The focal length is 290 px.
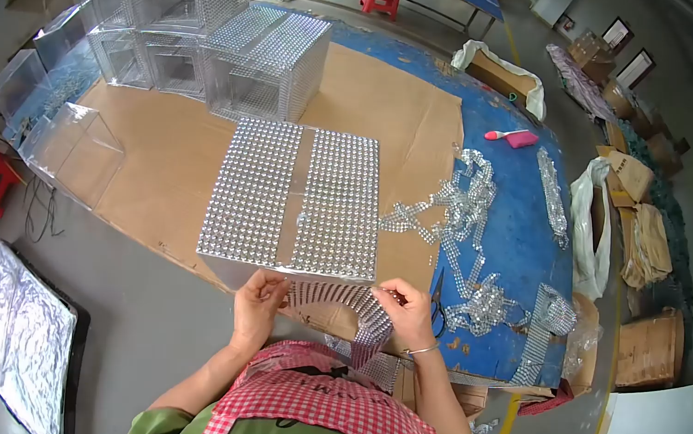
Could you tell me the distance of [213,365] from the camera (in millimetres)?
297

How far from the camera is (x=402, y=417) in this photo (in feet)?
0.779

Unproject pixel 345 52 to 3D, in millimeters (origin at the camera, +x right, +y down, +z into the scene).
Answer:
(0, -627, 958)

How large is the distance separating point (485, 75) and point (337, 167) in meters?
1.372

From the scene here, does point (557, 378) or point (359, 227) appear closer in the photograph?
point (359, 227)

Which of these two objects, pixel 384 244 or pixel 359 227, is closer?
pixel 359 227

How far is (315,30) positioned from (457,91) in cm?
68.0

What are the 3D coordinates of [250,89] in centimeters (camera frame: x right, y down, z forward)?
(-28.8, -38.7, 76.3)

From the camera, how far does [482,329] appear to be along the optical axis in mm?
654

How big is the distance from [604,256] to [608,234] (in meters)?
0.101

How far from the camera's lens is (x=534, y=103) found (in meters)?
1.281

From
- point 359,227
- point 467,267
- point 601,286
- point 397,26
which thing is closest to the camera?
point 359,227

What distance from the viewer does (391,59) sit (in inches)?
39.16

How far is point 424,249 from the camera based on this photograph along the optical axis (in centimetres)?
71.8

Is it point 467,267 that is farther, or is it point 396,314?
point 467,267

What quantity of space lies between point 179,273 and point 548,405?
1.581 m

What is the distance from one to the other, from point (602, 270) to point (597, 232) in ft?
0.585

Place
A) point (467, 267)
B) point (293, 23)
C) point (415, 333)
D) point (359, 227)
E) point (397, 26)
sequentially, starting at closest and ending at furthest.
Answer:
point (415, 333) < point (359, 227) < point (293, 23) < point (467, 267) < point (397, 26)

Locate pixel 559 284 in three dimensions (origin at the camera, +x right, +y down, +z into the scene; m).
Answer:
(0.739, 0.226, 0.758)

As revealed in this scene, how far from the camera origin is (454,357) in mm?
615

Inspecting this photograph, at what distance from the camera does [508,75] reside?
1320 mm

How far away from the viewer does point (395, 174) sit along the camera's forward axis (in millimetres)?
797

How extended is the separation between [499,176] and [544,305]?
461 millimetres
